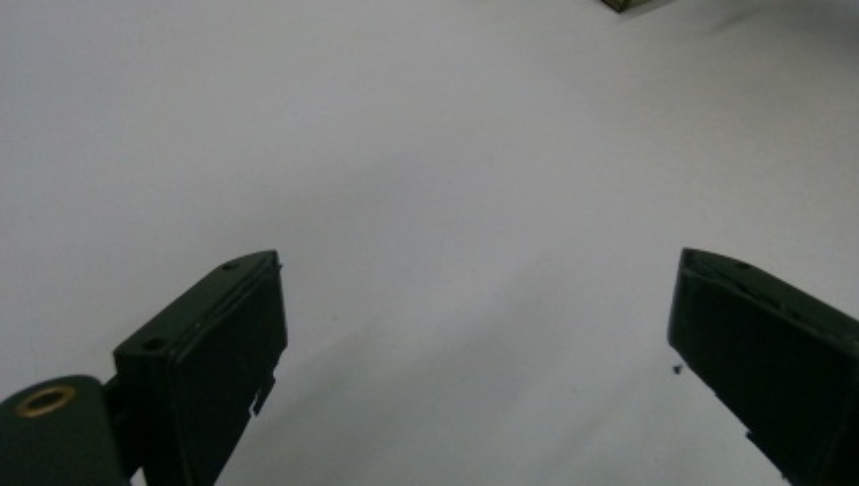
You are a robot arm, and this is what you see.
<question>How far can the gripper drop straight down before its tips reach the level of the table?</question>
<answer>~26 millimeters.</answer>
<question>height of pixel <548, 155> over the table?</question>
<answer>~0 millimeters.</answer>
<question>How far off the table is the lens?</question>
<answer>~122 millimeters.</answer>
